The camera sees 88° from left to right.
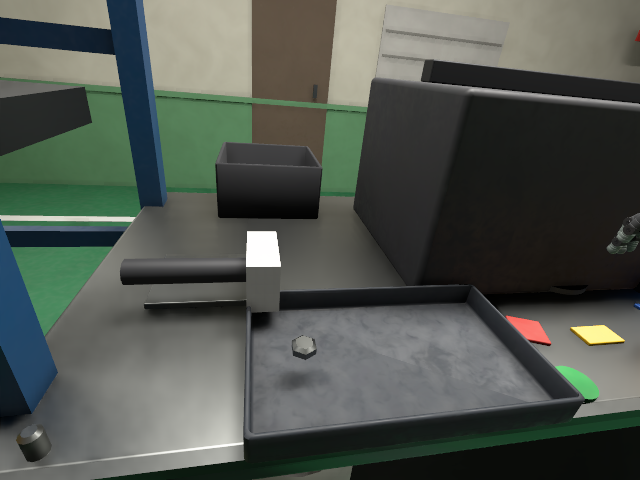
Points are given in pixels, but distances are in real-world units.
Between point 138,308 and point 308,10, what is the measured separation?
3444 millimetres

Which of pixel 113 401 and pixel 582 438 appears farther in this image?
pixel 582 438

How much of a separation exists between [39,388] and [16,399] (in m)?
0.032

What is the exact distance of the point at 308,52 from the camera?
3346 millimetres

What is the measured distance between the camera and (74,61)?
10.058 feet

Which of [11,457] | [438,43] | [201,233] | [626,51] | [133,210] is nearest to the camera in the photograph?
[11,457]

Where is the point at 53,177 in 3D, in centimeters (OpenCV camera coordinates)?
(-278.6, -65.3, 347.9)

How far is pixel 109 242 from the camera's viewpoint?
3.795 ft

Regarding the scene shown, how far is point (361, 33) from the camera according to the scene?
3.369 meters

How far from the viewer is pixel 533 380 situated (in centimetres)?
57.7

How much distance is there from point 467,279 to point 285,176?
0.602m

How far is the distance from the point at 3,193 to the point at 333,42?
352.6 cm

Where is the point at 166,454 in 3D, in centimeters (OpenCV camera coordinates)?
(-19.4, 27.1, 42.0)

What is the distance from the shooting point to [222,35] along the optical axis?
3172 mm

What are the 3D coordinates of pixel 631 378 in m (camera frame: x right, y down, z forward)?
(0.574, 0.255, 0.613)

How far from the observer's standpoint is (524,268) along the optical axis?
0.789 metres

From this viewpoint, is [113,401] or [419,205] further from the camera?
[419,205]

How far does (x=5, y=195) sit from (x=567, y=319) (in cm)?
430.7

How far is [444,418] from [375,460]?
0.451 ft

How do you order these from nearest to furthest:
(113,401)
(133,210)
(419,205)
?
1. (113,401)
2. (419,205)
3. (133,210)

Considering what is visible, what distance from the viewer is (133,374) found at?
1.724 ft

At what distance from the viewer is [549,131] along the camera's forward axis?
634 millimetres

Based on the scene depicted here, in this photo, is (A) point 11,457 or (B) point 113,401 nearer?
(A) point 11,457
